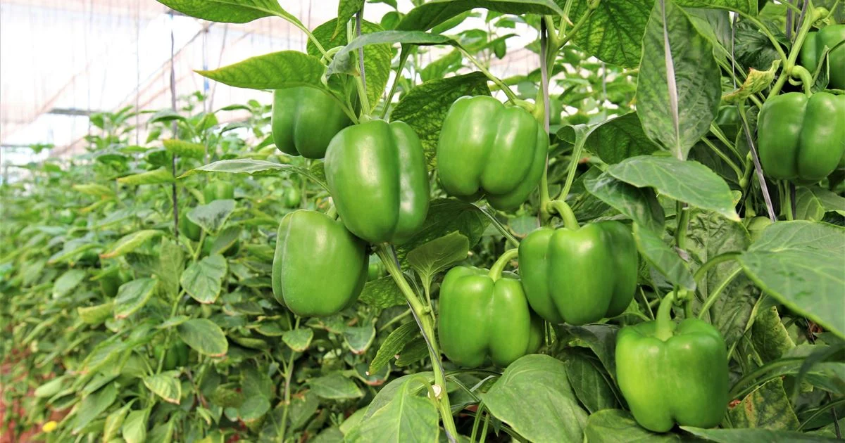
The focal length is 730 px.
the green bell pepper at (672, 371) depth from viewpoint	55 cm
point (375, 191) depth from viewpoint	60 cm
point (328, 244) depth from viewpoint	64 cm
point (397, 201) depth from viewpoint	61 cm
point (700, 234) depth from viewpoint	70 cm
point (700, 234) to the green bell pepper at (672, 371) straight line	19 cm
